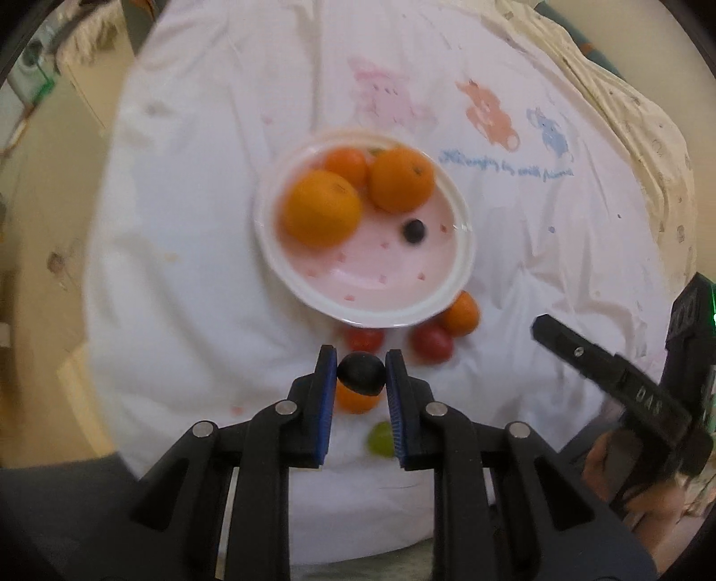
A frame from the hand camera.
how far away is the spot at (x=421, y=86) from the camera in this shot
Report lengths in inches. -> 12.0 in
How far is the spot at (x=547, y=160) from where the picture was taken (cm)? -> 33.5 cm
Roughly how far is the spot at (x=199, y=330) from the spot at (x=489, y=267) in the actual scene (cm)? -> 27.5 cm
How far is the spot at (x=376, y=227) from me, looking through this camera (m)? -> 0.253 m
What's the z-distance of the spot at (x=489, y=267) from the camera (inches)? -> 10.5 in
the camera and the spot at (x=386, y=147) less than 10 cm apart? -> nope
